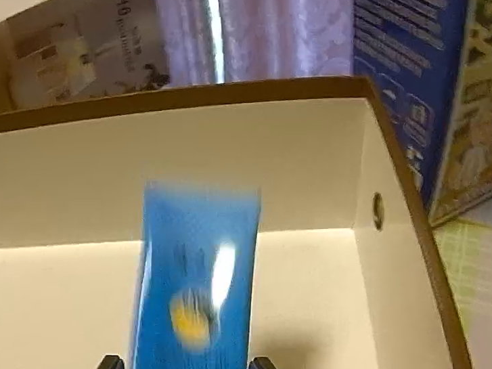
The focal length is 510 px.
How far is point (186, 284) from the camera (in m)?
0.153
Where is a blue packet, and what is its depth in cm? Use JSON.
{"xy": [189, 360], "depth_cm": 14.1}
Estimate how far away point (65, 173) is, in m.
0.304
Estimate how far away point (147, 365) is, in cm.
14.1
